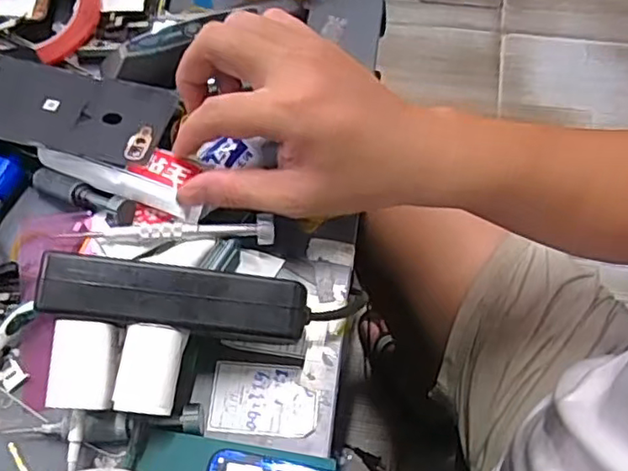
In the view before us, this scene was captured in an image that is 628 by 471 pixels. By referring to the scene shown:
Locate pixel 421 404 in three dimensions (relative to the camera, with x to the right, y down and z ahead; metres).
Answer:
(0.183, 0.292, 1.020)

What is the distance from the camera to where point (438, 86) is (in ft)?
4.67

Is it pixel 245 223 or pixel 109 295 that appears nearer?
pixel 109 295

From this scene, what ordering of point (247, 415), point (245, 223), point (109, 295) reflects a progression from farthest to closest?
point (245, 223)
point (247, 415)
point (109, 295)

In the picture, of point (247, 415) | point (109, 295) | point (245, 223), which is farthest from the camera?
point (245, 223)

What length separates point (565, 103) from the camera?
1.39m

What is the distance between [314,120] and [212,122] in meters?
0.06

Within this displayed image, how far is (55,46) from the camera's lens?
437mm

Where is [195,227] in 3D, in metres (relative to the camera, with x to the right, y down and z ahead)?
(-0.071, -0.004, 0.363)

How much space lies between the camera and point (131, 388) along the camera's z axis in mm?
290

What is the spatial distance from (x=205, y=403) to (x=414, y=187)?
0.551ft

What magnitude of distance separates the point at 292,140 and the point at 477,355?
335 mm

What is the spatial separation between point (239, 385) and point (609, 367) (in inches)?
10.90

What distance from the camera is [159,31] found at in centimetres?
41.7

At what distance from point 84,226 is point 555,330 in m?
0.42

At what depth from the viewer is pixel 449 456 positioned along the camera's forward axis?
993 mm

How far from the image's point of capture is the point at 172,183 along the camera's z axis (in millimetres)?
370

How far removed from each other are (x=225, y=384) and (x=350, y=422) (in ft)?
2.44

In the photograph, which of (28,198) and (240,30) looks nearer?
(240,30)

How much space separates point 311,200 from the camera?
33.8 cm

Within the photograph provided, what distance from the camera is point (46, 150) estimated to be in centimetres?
37.6

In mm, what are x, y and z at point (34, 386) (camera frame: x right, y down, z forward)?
(-158, 86, 334)

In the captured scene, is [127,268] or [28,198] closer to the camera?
[127,268]
